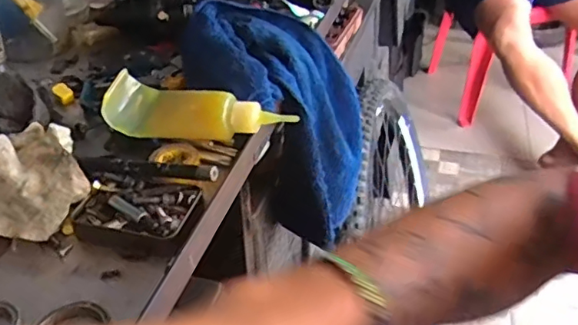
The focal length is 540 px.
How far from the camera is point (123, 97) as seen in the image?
0.466 metres

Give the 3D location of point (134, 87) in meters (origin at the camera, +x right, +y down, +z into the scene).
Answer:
(-0.140, -0.067, 0.481)

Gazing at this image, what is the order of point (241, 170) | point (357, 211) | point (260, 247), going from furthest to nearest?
point (357, 211)
point (260, 247)
point (241, 170)

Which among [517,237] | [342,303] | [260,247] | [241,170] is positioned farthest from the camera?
[260,247]

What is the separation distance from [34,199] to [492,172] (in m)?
1.833

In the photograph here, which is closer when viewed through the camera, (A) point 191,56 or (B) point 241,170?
(B) point 241,170

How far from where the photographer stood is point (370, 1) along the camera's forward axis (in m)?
1.144

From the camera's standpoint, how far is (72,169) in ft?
1.299

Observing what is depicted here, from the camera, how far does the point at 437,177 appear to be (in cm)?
187.7

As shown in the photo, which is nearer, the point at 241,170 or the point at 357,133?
the point at 241,170

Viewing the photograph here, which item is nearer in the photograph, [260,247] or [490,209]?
[490,209]

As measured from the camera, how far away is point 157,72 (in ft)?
1.870

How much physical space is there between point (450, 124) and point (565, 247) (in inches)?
75.19

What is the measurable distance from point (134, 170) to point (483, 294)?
265mm

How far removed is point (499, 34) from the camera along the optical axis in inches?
64.69

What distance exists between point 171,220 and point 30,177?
0.112 meters

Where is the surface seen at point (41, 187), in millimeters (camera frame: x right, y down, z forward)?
(-183, 19, 397)

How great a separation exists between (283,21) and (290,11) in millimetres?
108

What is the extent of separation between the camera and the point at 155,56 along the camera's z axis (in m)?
0.601

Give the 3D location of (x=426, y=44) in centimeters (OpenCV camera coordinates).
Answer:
(71.9, -61.6, 282.5)

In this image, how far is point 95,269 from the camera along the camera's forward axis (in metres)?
0.376

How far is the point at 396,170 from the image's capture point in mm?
1369

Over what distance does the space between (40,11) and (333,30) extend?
0.429 metres
